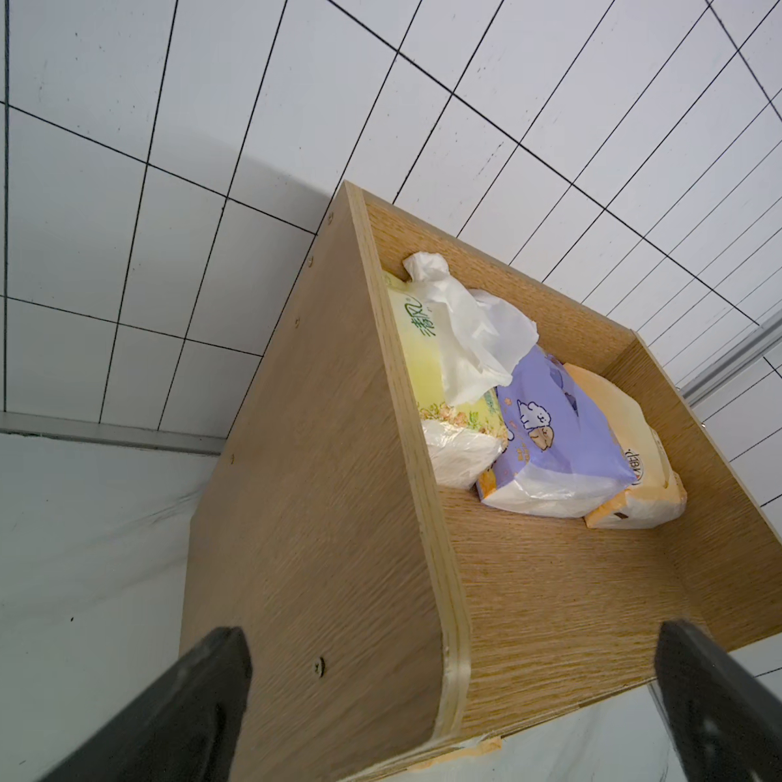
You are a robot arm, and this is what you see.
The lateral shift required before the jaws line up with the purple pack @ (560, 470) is 0.08 meters right.
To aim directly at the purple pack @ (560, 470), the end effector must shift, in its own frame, down.
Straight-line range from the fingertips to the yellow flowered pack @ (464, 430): 0.14 meters.
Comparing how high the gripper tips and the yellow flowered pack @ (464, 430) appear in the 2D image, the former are lower.
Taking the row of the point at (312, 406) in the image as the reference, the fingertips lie below it.
